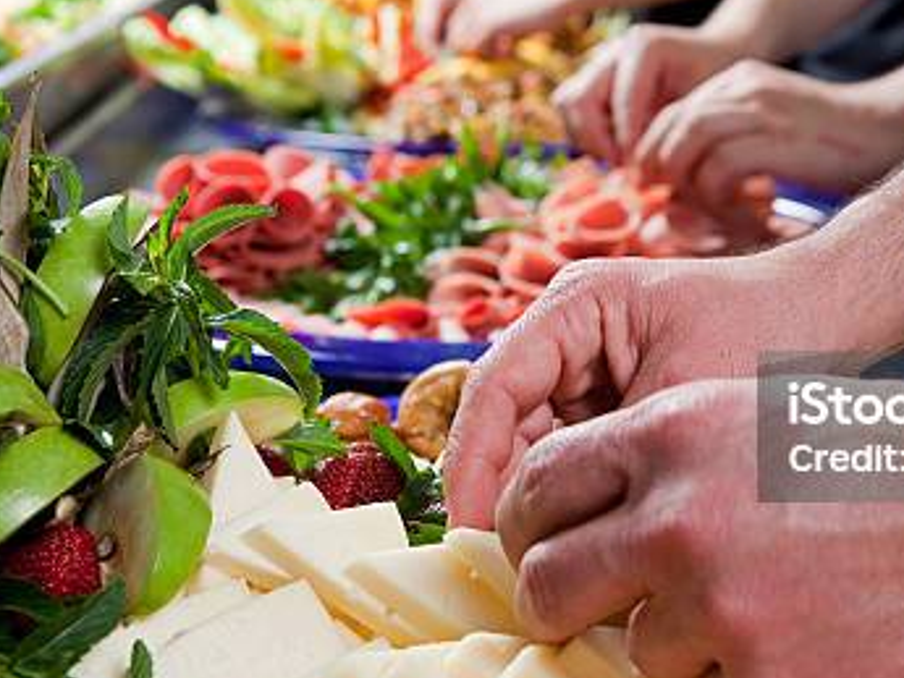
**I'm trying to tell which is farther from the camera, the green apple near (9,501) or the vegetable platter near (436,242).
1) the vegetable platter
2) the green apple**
1)

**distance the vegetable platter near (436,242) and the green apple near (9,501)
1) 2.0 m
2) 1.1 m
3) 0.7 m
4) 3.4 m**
3)

